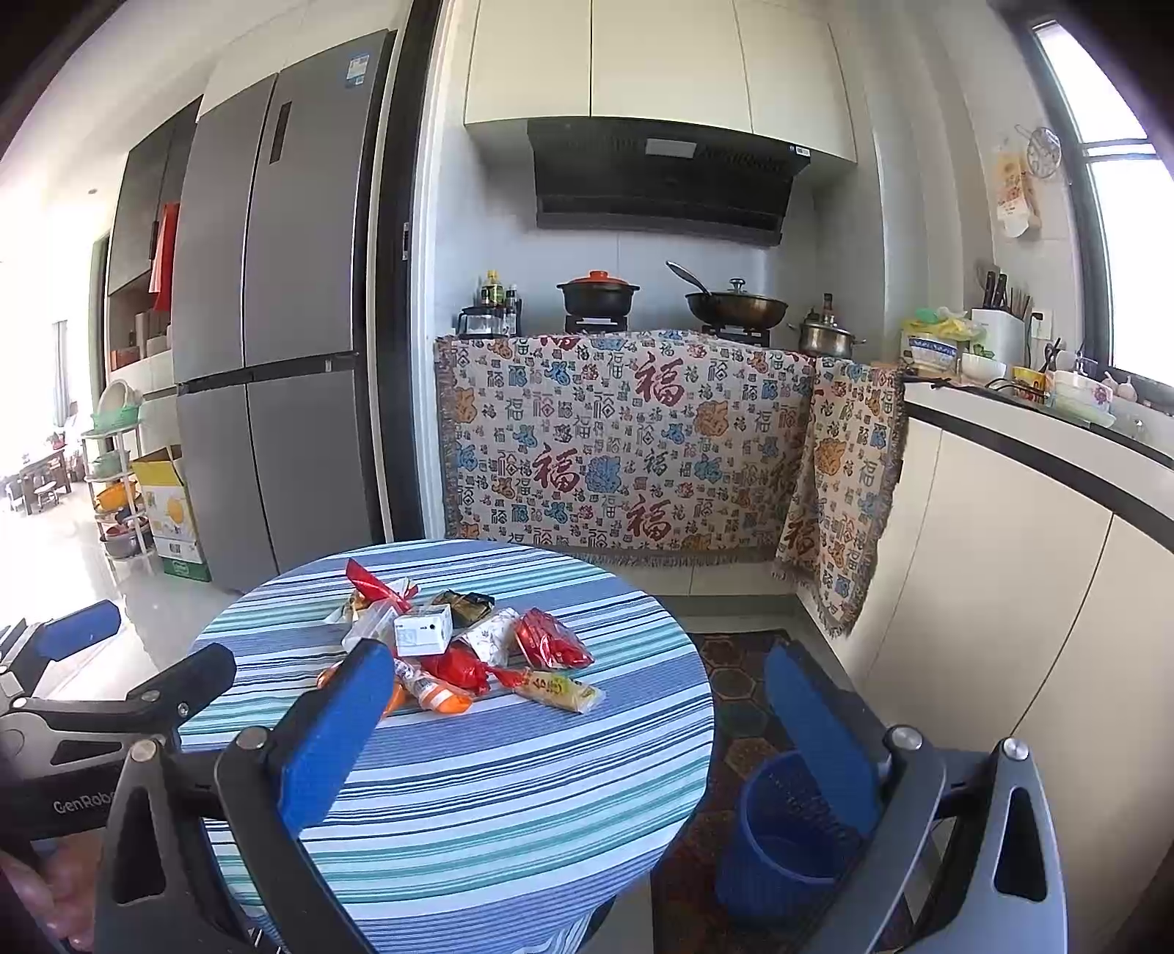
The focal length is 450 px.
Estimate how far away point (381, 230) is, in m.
0.88
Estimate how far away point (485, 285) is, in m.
1.41
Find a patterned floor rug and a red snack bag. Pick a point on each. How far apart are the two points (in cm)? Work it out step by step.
Patterned floor rug: pixel (682, 866), depth ≈ 58.2 cm
Red snack bag: pixel (548, 643), depth ≈ 47.6 cm
Difference in the image plane ≈ 52.1 cm
Depth difference = 58.2 - 47.6 = 10.6 cm
Distance = √(difference in the image plane² + depth difference²) = √(52.1² + 10.6²) = 53.2 cm
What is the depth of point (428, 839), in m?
0.27
